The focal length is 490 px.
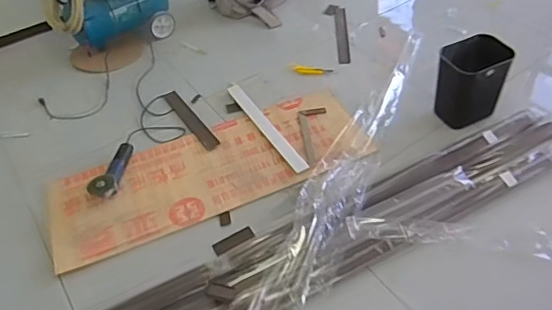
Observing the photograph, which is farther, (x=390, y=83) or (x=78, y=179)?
(x=390, y=83)

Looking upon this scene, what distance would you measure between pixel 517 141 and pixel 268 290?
1.316 meters

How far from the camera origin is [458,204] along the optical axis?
5.850 ft

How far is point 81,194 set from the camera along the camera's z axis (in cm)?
199.9

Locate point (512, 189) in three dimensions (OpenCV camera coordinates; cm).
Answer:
(89.5, 12.9, 182.7)

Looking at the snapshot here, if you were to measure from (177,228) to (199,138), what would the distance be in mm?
460

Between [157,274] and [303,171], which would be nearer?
[157,274]

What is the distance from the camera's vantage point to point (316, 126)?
216.0 cm

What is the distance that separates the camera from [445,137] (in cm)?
216.4

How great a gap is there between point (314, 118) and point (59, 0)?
4.723ft

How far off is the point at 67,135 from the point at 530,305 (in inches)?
79.37

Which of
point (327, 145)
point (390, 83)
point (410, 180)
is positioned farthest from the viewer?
point (390, 83)

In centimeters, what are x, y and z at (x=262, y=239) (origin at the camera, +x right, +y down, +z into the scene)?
(-4.3, 28.5, 172.2)

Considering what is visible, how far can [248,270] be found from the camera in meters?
1.685

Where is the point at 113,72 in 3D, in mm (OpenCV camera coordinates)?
(-845, -439, 2604)

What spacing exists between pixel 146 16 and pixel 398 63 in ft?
4.517

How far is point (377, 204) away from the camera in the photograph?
1746 millimetres

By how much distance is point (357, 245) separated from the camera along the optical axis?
5.466ft

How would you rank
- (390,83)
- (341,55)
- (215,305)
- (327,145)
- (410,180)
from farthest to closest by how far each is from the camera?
(341,55), (390,83), (327,145), (410,180), (215,305)

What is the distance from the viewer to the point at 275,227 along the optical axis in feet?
5.862

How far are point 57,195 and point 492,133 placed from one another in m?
1.763

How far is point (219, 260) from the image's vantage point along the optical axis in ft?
5.554

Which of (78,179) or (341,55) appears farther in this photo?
(341,55)
